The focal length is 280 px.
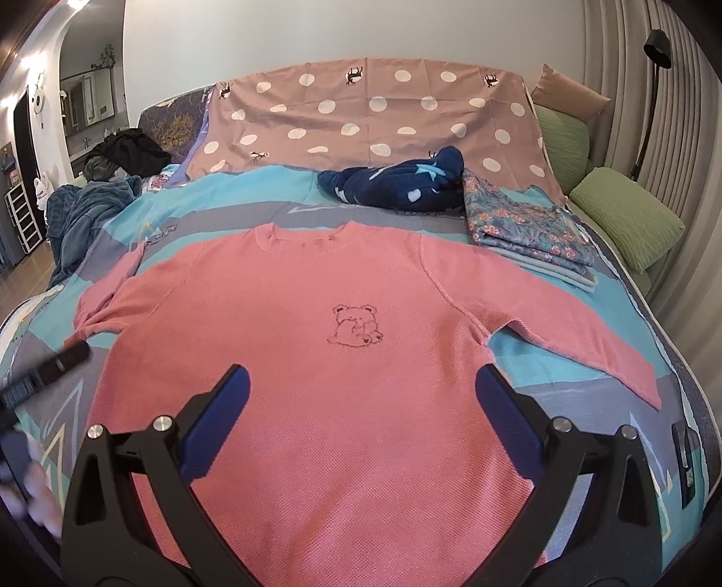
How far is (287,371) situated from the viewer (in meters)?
0.215

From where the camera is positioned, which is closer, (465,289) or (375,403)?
(375,403)

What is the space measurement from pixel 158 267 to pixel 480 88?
125.5cm

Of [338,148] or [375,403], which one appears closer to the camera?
[375,403]

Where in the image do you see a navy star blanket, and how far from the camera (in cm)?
(397, 181), 43.6 cm

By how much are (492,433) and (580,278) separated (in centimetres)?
30.7

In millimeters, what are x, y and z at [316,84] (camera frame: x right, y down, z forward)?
(-189, -836, 919)

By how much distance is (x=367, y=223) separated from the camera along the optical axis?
41.3cm

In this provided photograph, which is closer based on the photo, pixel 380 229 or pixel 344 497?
pixel 344 497

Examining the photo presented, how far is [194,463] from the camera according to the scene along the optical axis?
5.8 cm

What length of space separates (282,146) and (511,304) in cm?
88.4

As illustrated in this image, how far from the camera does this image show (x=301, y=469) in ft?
0.501

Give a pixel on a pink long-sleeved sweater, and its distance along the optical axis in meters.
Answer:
(343, 343), 0.239 meters

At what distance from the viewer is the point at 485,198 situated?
404 mm

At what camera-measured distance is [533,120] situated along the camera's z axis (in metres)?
0.856

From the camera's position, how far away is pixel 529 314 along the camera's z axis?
0.851ft

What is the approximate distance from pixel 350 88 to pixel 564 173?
994 mm

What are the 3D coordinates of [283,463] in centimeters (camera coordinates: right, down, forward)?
(-5.3, 12.0, 15.5)

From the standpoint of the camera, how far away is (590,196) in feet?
2.654
